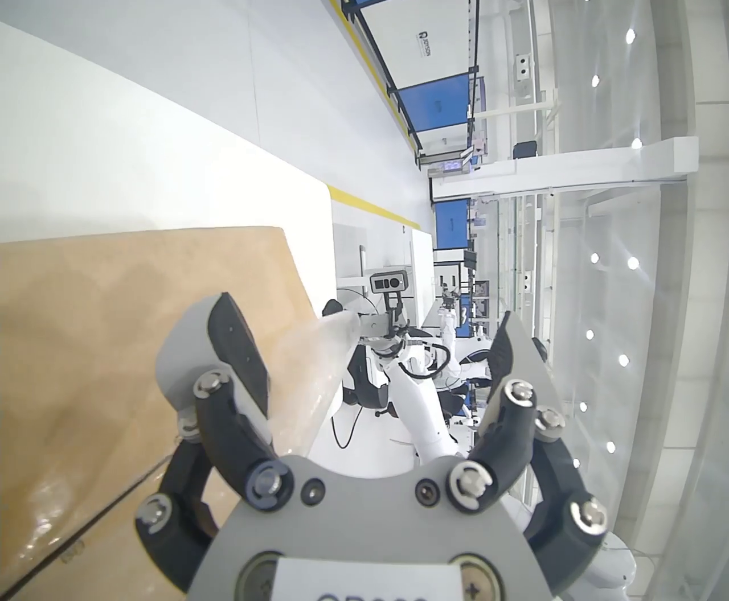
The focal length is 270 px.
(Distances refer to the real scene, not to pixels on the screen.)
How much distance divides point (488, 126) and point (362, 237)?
4.933 m

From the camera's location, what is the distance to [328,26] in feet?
6.464

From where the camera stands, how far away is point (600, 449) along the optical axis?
18.760 feet

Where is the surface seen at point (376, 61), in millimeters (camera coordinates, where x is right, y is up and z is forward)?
(39, 2748, 2994)

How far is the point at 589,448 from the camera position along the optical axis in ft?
19.154

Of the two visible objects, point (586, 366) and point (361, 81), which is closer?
point (361, 81)

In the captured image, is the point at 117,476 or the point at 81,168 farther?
the point at 81,168

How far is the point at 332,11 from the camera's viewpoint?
6.624 ft

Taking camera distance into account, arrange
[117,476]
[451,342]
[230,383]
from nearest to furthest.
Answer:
[230,383]
[117,476]
[451,342]

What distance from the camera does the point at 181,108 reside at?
0.325 m

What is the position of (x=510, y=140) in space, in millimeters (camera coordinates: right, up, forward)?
(2883, 3363, 5543)

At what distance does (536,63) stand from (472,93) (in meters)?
2.789

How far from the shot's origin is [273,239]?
0.248 metres

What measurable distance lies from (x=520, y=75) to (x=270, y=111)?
598.8 cm

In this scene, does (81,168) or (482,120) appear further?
(482,120)

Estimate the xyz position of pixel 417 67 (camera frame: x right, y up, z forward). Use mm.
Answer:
(518, 2729, 3056)

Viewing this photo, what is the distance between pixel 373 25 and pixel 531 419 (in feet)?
11.568

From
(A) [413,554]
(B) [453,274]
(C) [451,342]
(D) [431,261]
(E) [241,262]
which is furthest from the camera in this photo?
(B) [453,274]

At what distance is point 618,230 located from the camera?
5.157 meters

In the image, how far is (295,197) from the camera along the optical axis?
0.562 meters

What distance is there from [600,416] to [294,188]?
7.777m

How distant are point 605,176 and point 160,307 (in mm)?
6777

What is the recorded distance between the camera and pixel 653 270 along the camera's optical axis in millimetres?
4889
